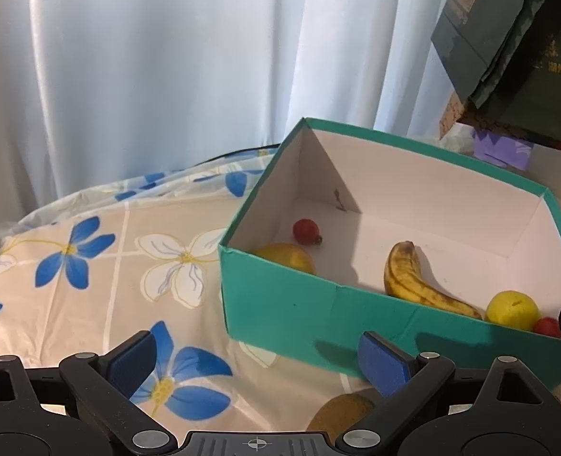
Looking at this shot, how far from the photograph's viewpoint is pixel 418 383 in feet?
0.263

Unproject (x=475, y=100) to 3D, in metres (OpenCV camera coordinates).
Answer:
(0.220, -0.145, 0.341)

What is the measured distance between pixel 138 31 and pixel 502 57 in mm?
405

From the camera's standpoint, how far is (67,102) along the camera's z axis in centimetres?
35.9

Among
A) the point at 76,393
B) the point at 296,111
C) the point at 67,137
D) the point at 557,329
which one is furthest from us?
the point at 296,111

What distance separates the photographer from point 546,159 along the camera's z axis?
1.642 ft

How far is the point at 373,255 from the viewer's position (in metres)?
0.372

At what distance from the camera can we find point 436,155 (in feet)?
1.124

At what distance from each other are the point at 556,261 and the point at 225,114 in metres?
0.450

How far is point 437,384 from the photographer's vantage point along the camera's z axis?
7.9 cm

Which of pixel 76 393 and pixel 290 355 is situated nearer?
pixel 76 393

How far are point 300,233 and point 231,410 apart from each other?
7.41 inches

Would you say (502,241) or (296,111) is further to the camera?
(296,111)

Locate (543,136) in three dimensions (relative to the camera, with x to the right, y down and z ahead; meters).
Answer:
(0.324, -0.116, 0.341)

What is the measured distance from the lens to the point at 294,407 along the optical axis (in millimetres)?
248

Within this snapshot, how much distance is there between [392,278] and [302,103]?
326 mm

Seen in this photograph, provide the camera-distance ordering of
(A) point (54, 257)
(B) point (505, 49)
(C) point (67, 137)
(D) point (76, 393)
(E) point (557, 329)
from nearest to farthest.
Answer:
(D) point (76, 393) < (E) point (557, 329) < (B) point (505, 49) < (A) point (54, 257) < (C) point (67, 137)

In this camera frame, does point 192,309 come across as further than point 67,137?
No

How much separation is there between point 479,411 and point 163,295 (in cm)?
29.9

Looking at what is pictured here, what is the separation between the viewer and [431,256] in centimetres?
37.4

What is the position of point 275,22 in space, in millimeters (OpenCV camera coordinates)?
(-3, -271, 416)

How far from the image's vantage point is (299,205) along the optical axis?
422mm

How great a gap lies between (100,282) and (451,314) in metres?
0.312
